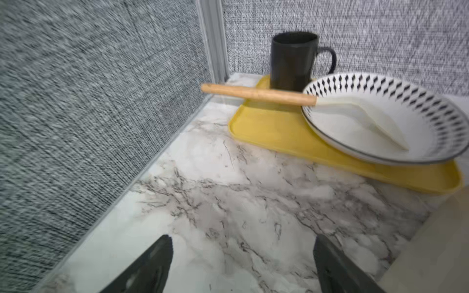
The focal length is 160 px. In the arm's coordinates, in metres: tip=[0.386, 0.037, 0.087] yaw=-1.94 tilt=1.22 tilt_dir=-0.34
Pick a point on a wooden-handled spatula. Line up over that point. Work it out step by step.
Wooden-handled spatula: pixel (259, 92)
Spot straight below the gripper: (245, 267)
Gap right in the picture ≈ 0.028 m
Gap up in the picture ≈ 0.207 m
Picture right, in the arm's axes = (cos(yaw), sin(yaw)) = (cos(-1.94), sin(-1.94)) = (-0.361, -0.933)
Picture up, in the arm's axes = (-sin(yaw), cos(yaw)) = (0.933, -0.361)
Move = gap right * picture right + gap up * picture up = 0.028 * (-0.361, -0.933) + 0.207 * (0.933, -0.361) = (0.183, -0.101) m
New position = tip + move = (0.386, 0.037) + (0.183, -0.101) = (0.569, -0.064) m
Distance to move = sqrt(0.183^2 + (-0.101)^2) = 0.209 m
Lined up to begin with (within 0.02 m)? 0.209 >= 0.02, so no
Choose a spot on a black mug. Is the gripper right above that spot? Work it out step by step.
Black mug: pixel (292, 60)
Spot straight below the gripper: (245, 267)
Gap right in the picture ≈ 0.087 m
Gap up in the picture ≈ 0.255 m
Picture right, in the arm's axes = (cos(yaw), sin(yaw)) = (cos(-1.94), sin(-1.94)) = (-0.361, -0.933)
Picture up, in the arm's axes = (-sin(yaw), cos(yaw)) = (0.933, -0.361)
Move = gap right * picture right + gap up * picture up = 0.087 * (-0.361, -0.933) + 0.255 * (0.933, -0.361) = (0.207, -0.173) m
New position = tip + move = (0.386, 0.037) + (0.207, -0.173) = (0.593, -0.136) m
Distance to move = sqrt(0.207^2 + (-0.173)^2) = 0.270 m
Lined up (within 0.02 m)? 0.270 >= 0.02, so no
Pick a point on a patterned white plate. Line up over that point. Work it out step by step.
Patterned white plate: pixel (421, 128)
Spot straight below the gripper: (245, 267)
Gap right in the picture ≈ 0.249 m
Gap up in the picture ≈ 0.148 m
Picture right, in the arm's axes = (cos(yaw), sin(yaw)) = (cos(-1.94), sin(-1.94)) = (-0.361, -0.933)
Picture up, in the arm's axes = (-sin(yaw), cos(yaw)) = (0.933, -0.361)
Move = gap right * picture right + gap up * picture up = 0.249 * (-0.361, -0.933) + 0.148 * (0.933, -0.361) = (0.048, -0.286) m
New position = tip + move = (0.386, 0.037) + (0.048, -0.286) = (0.434, -0.249) m
Distance to move = sqrt(0.048^2 + (-0.286)^2) = 0.290 m
Lined up to begin with (within 0.02 m)? 0.290 >= 0.02, so no
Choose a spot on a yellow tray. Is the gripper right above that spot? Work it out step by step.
Yellow tray: pixel (273, 127)
Spot straight below the gripper: (245, 267)
Gap right in the picture ≈ 0.050 m
Gap up in the picture ≈ 0.174 m
Picture right, in the arm's axes = (cos(yaw), sin(yaw)) = (cos(-1.94), sin(-1.94)) = (-0.361, -0.933)
Picture up, in the arm's axes = (-sin(yaw), cos(yaw)) = (0.933, -0.361)
Move = gap right * picture right + gap up * picture up = 0.050 * (-0.361, -0.933) + 0.174 * (0.933, -0.361) = (0.144, -0.109) m
New position = tip + move = (0.386, 0.037) + (0.144, -0.109) = (0.530, -0.072) m
Distance to move = sqrt(0.144^2 + (-0.109)^2) = 0.181 m
Lined up (within 0.02 m)? 0.181 >= 0.02, so no
